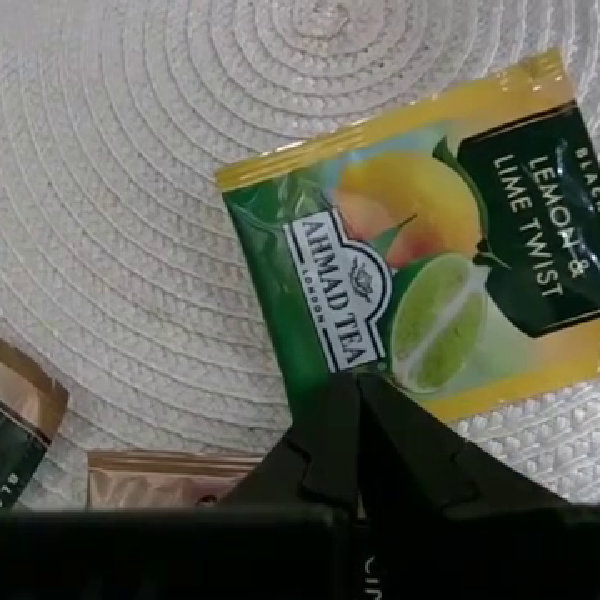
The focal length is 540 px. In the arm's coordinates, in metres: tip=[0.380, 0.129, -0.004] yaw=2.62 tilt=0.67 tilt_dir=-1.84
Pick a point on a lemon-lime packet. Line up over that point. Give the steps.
Lemon-lime packet: at (452, 250)
Spot straight below the gripper: (363, 394)
Error right in the image ≈ 0.020 m
Error up in the image ≈ 0.026 m
Image right, in the arm's axes = (cos(yaw), sin(yaw)) = (cos(2.62), sin(2.62)) = (-0.867, 0.498)
Image up, in the arm's axes = (-sin(yaw), cos(yaw)) = (-0.498, -0.867)
Move = error right × image right + error up × image up = 0.020 × (-0.867, 0.498) + 0.026 × (-0.498, -0.867) = (-0.030, -0.013) m
Goal = tip + move = (0.380, 0.129) + (-0.030, -0.013) = (0.350, 0.116) m
Length of the move = √((-0.030)² + (-0.013)²) = 0.033 m
Lined up before the move (within 0.02 m)? 0.033 ≥ 0.02, so no
